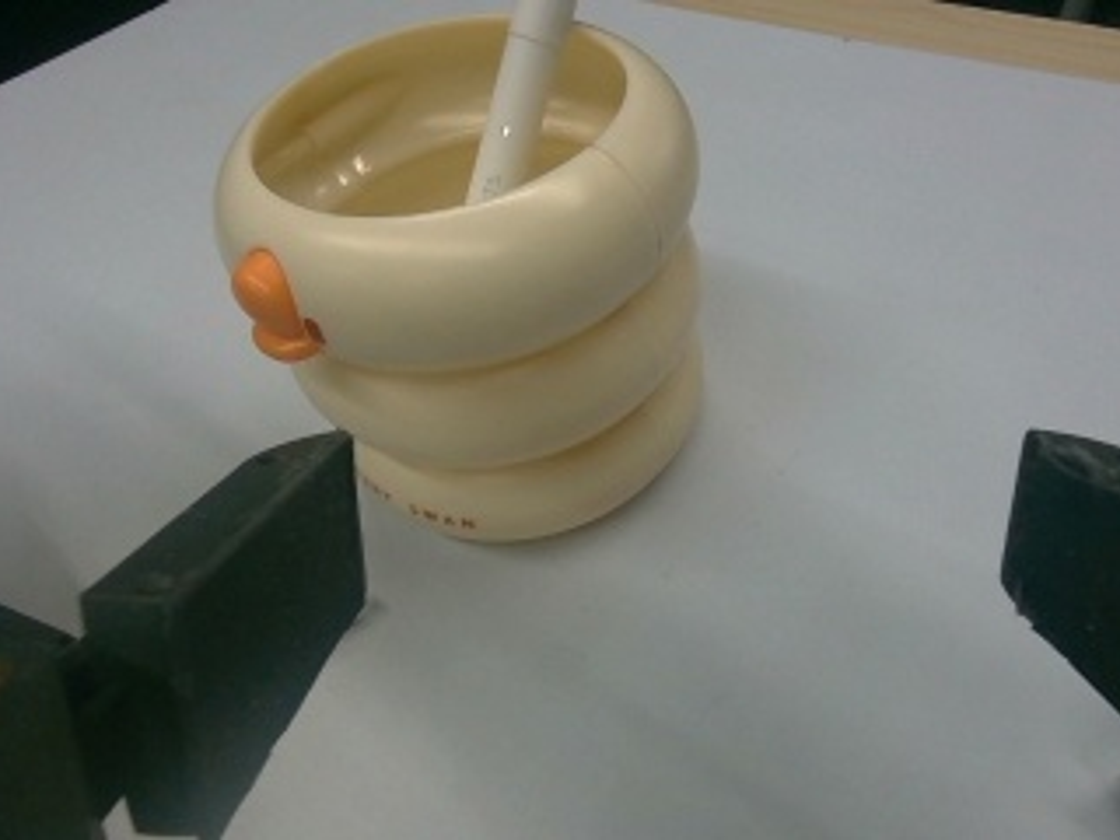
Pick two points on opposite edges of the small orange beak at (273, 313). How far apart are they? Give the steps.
Real size: about 2.0 cm
Opposite edges: (242, 260), (301, 360)
Apparent size = sqrt((301 - 242)^2 + (360 - 260)^2) = 116 px
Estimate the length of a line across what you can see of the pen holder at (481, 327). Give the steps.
Real size: about 9.3 cm
Opposite edges: (237, 286), (699, 274)
Apparent size = sqrt((699 - 237)^2 + (286 - 274)^2) = 462 px
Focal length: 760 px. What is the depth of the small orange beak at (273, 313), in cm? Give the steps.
Depth = focal length * real size / apparent size = 760 * 2.0 / 116 = 13.1 cm
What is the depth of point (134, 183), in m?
0.33
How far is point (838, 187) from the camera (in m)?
0.28
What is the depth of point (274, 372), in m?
0.25
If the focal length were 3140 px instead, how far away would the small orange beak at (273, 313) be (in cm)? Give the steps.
Depth = focal length * real size / apparent size = 3140 * 2.0 / 116 = 54.1 cm
